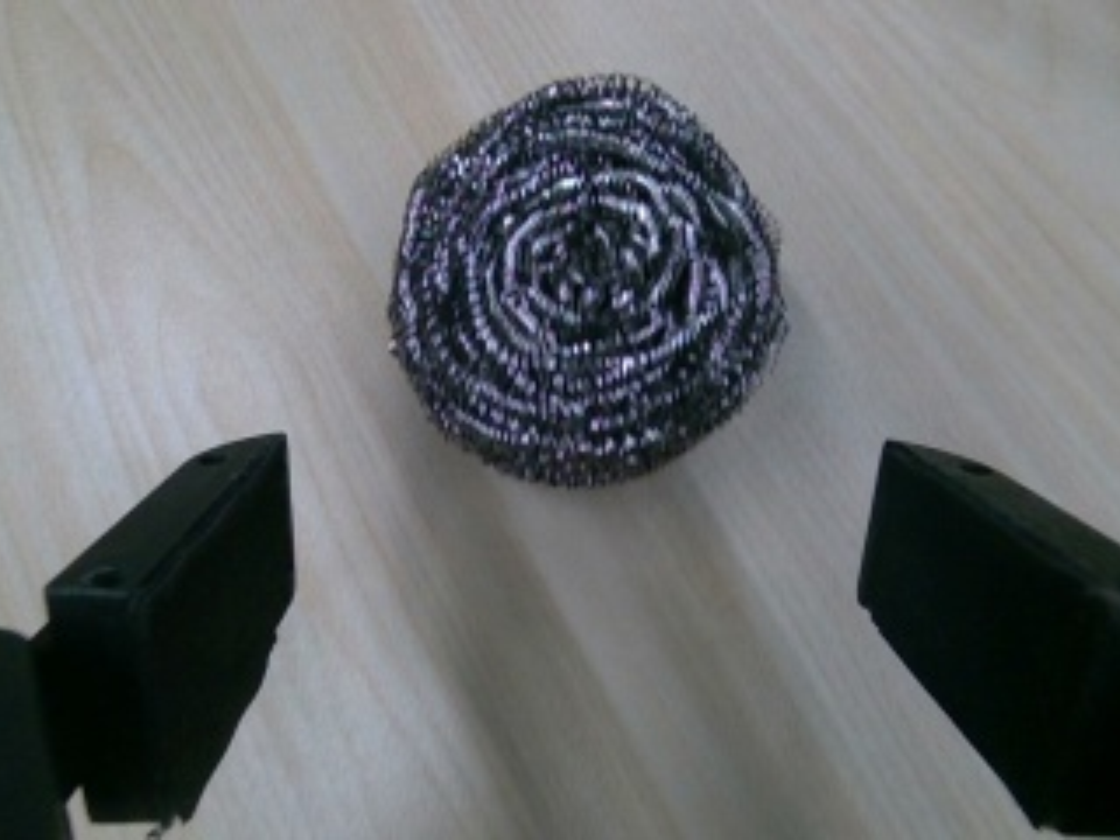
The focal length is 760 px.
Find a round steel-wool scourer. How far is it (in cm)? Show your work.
Position in the image: (589, 313)
Endpoints: (426, 404), (737, 171)
Size in the image = sqrt((737 - 426)^2 + (404 - 171)^2) = 389 px
Real size: about 5.6 cm
Distance from the camera = focal length * real size / size in the image = 760 * 5.6 / 389 = 10.9 cm
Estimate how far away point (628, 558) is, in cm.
13.5
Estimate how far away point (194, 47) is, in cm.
15.6
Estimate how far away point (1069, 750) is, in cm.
6.5
